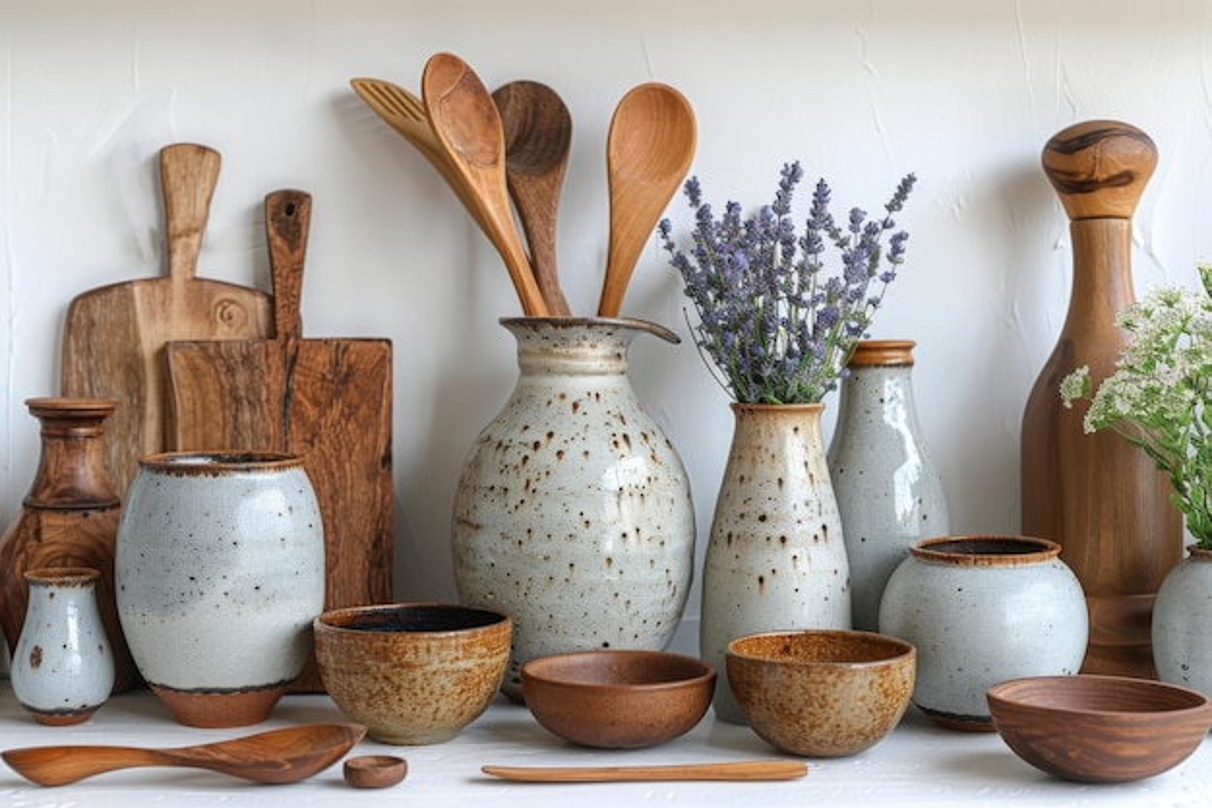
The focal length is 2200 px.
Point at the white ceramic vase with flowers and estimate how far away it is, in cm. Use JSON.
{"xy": [777, 404], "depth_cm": 144.4}
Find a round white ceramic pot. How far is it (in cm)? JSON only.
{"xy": [219, 580], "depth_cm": 137.8}
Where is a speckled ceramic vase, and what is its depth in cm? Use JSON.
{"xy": [575, 500], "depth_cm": 143.7}
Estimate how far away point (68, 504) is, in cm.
148.2
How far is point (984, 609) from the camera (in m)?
1.389
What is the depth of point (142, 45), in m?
1.578
